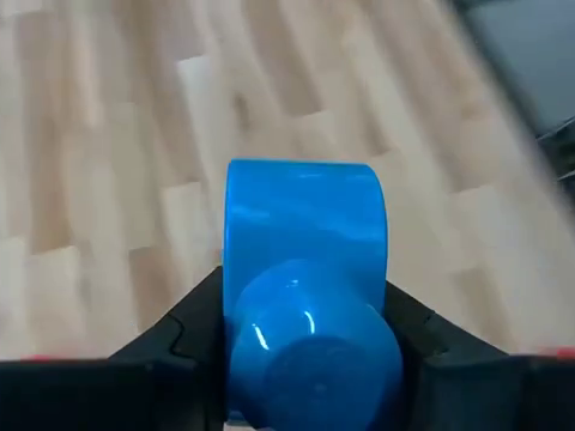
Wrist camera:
closest to cam between the spot at pixel (391, 299) and the spot at pixel (152, 305)?
The spot at pixel (391, 299)
Please report the distance between the lens and the spot at pixel (313, 226). A rough figure will do. Say it as you would aloud.
Three inches
what is distance of the spot at pixel (313, 199) to the camera
A rough figure will do. Say it as you would aloud.
Three inches
Is the distance from the camera to the spot at pixel (236, 192) greater than the distance to the spot at pixel (97, 266)?
Nope
